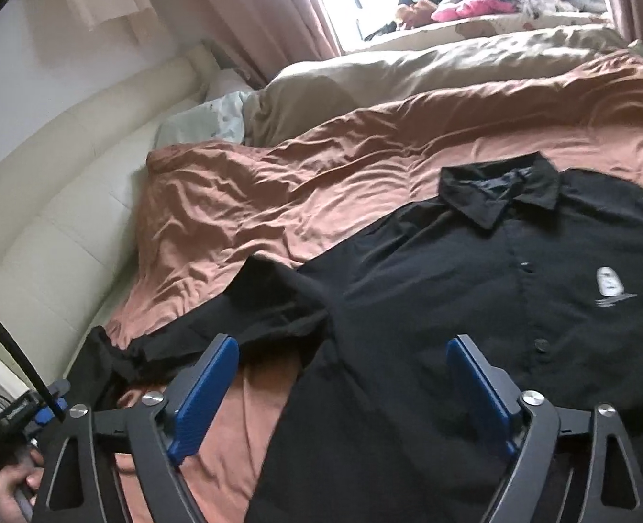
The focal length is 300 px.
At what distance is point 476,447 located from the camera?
175 millimetres

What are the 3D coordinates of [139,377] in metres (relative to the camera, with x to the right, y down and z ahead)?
(-0.335, 0.210, 0.435)

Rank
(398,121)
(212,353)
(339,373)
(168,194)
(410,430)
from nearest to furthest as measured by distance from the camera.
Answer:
(212,353) < (410,430) < (339,373) < (398,121) < (168,194)

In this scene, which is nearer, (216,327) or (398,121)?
(216,327)

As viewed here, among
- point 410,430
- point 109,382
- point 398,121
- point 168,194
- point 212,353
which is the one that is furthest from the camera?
point 168,194

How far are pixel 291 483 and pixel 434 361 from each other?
0.584 ft

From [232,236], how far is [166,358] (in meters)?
0.32

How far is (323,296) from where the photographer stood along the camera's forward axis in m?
0.37

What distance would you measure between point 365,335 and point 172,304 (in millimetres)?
469

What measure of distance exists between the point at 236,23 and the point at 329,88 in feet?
2.68

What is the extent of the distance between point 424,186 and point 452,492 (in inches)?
17.96

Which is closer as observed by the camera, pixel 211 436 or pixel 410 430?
pixel 410 430

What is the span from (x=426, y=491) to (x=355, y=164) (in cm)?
59.9

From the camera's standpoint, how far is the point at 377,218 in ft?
1.56

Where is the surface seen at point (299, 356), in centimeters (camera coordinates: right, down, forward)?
(-2.7, 11.0, 32.9)

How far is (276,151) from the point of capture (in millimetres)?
781

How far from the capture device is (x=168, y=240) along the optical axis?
2.362ft

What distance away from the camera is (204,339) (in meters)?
0.43

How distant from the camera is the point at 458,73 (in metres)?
0.63

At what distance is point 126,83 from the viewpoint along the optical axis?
0.89 metres

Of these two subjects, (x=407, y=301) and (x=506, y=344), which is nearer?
(x=506, y=344)

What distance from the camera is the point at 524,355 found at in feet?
0.68

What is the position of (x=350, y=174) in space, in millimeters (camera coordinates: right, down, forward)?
(63, -189, 620)
